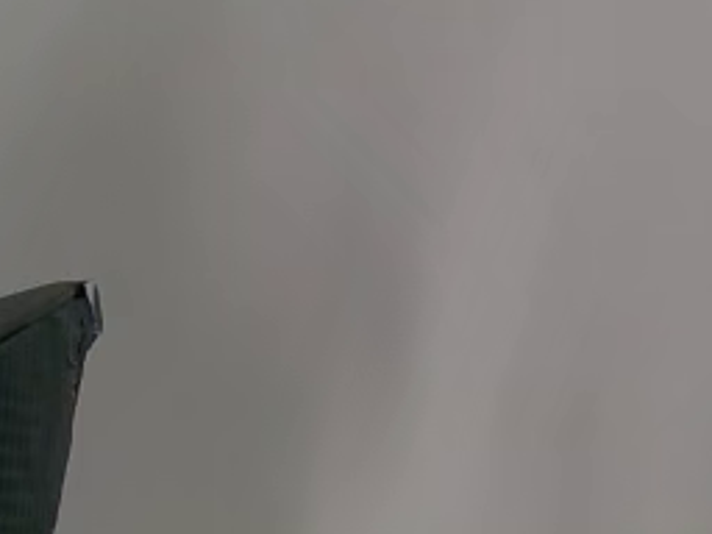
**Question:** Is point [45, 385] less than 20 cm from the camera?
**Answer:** Yes

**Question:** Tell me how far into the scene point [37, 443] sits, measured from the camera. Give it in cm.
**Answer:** Depth: 9.0 cm.

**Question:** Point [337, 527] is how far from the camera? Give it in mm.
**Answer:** Roughly 223 mm from the viewpoint.

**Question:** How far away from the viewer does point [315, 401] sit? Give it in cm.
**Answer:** About 24.0 cm.

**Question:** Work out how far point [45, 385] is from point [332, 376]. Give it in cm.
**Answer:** roughly 15.5 cm

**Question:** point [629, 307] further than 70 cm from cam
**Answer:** No

